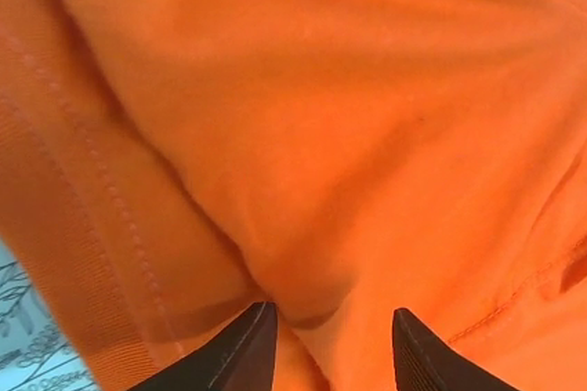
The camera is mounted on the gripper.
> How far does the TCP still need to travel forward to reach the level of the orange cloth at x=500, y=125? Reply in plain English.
Along the tool axis, the orange cloth at x=500, y=125 sits beyond the tool tip by 58 mm.
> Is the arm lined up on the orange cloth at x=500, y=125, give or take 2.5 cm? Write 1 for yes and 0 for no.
0
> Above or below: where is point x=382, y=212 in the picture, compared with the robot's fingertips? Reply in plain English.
Point x=382, y=212 appears above the robot's fingertips in the picture.
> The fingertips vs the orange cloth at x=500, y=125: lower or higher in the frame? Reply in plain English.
In the frame, the fingertips appear lower than the orange cloth at x=500, y=125.
